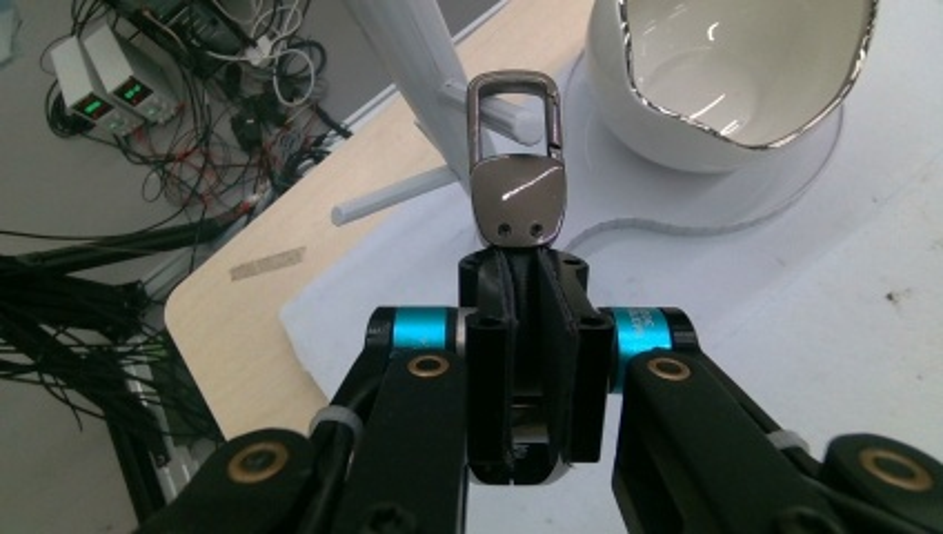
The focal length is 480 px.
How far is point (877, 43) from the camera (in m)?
0.305
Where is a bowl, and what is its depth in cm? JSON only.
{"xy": [721, 74], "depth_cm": 29.9}
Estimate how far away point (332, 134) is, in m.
1.177
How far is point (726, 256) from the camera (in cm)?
29.4
